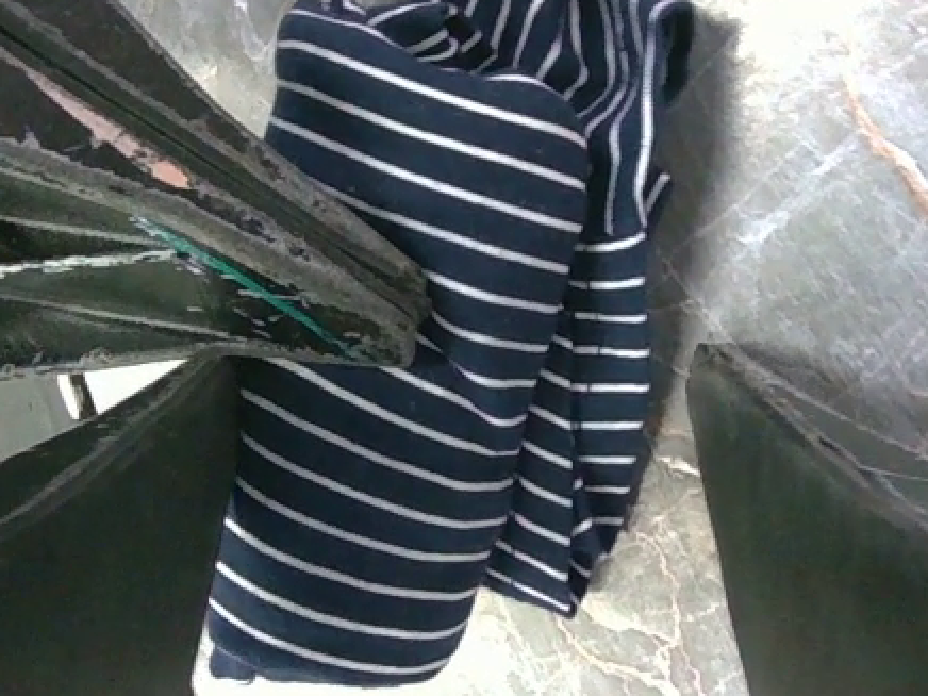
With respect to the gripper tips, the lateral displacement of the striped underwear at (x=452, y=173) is 0.002 metres left.
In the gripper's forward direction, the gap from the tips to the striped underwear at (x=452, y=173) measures 0.012 metres.
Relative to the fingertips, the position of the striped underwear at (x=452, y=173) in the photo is higher.
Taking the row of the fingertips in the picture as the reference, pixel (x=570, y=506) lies below it.
